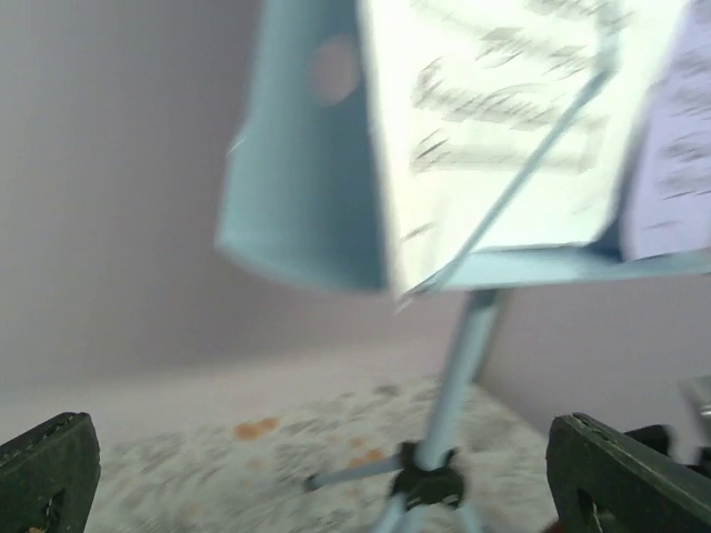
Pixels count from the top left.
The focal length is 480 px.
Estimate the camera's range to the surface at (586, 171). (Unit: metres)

approx. 0.262 metres

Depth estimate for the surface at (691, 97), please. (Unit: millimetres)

approx. 294 millimetres

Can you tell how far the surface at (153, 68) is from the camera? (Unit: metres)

approx. 0.486 metres

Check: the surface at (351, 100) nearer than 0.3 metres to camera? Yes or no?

yes

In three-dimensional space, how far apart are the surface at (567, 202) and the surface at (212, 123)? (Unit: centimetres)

approx. 41.7 centimetres

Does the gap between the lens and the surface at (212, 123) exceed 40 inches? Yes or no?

no

